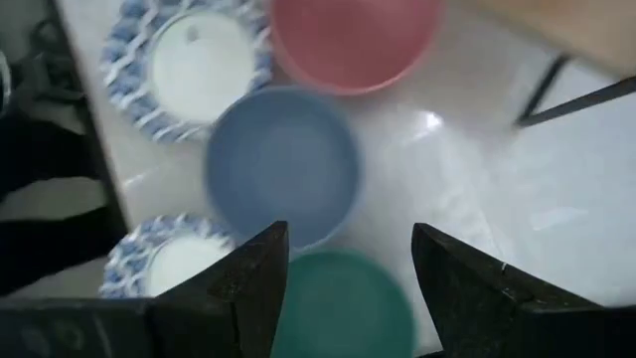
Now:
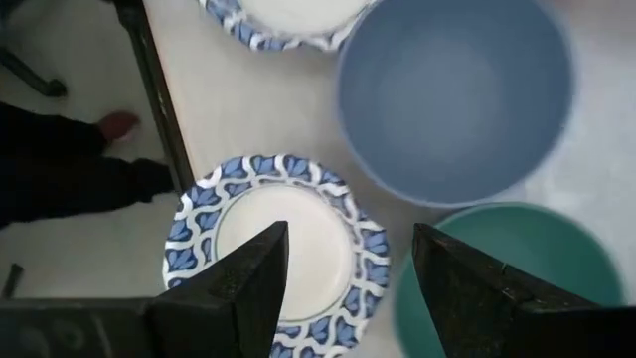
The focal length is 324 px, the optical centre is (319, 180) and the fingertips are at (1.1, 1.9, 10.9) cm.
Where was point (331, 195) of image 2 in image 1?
[218, 244]
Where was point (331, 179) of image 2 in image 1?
[218, 231]
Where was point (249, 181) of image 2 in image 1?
[163, 235]
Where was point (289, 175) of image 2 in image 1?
[188, 230]
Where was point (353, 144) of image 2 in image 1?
[217, 208]
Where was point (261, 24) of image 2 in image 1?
[171, 118]
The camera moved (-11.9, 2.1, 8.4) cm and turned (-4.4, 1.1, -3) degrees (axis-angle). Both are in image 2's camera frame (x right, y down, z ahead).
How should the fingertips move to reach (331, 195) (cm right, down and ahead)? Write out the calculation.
Match in image 1: (218, 244)
Lens distortion: small
Without the rotation = (218, 244) rotated by (4.4, -1.1, 3) degrees = (210, 213)
Parallax in x = 210 - 331 = -121 px
Pixels from centre = 210 - 319 = -109 px
Depth = (focal length · move right - pixels from centre · move ahead) / parallax = (324 · (-11.9) - (-109) · 8.4) / (-121) = (-3855.6 - (-915.6)) / (-121) = -2940 / (-121) = 24.3 cm
Right of the camera = (x - centre x) · depth / focal length = (331 - 319) · 24.3 / 324 = 0.9 cm
Down from the camera = (y - centre y) · depth / focal length = (195 - 180) · 24.3 / 324 = 1.1 cm
From the fingertips = (right, down, depth) - fingertips = (0.9, 1.1, 24.3) - (1.1, 1.9, 10.9) = (-0.2, -0.8, 13.4) cm
Between the fingers? no
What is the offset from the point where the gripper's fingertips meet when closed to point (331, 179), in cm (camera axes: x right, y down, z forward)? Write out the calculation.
Match in image 1: (218, 231)
Lens distortion: small
Without the rotation = (218, 231) rotated by (4.4, -1.1, 3) degrees = (210, 201)
Parallax in x = 210 - 331 = -121 px
Pixels from centre = 210 - 319 = -109 px
Depth = (focal length · move right - pixels from centre · move ahead) / parallax = (324 · (-11.9) - (-109) · 8.4) / (-121) = (-3855.6 - (-915.6)) / (-121) = -2940 / (-121) = 24.3 cm
Right of the camera = (x - centre x) · depth / focal length = (331 - 319) · 24.3 / 324 = 0.9 cm
Down from the camera = (y - centre y) · depth / focal length = (179 - 180) · 24.3 / 324 = -0.1 cm
From the fingertips = (right, down, depth) - fingertips = (0.9, -0.1, 24.3) - (1.1, 1.9, 10.9) = (-0.2, -2.0, 13.4) cm
Between the fingers? no
